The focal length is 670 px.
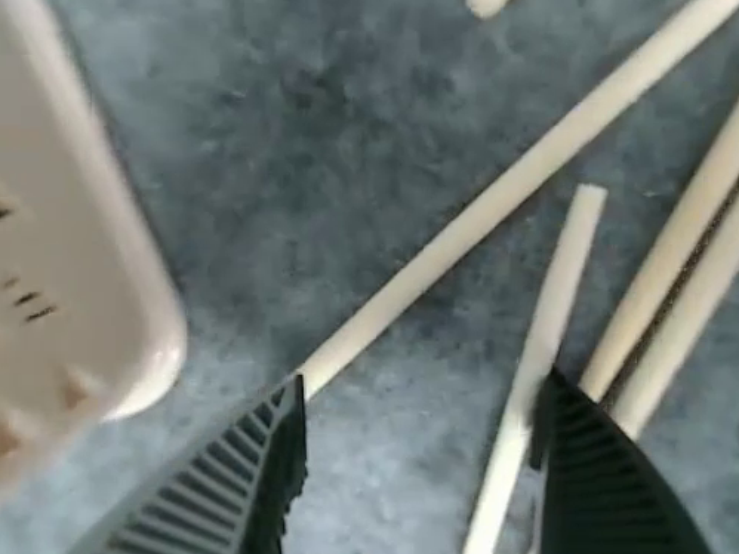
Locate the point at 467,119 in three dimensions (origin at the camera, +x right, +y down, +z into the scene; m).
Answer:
(0.017, -0.028, 0.119)

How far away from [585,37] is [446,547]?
0.328 ft

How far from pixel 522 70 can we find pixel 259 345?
7.1 centimetres

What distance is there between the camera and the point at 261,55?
121 mm

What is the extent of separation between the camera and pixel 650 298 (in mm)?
118

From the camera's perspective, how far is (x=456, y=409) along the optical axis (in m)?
0.130

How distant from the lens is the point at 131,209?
0.445 feet

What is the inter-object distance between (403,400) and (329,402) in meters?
0.015

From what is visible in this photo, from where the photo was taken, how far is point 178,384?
0.141 m

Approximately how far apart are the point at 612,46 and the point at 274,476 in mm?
88

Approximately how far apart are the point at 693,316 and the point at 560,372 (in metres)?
0.024

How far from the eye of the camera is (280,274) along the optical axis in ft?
0.429

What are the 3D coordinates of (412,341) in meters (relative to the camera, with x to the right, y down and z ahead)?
(0.008, 0.012, 0.129)

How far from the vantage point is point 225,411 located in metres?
0.140

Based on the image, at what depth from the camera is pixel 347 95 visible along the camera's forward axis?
0.121m

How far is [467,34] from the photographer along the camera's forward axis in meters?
0.116

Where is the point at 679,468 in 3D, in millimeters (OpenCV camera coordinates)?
(57, 35, 125)

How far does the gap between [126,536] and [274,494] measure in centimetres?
2.4
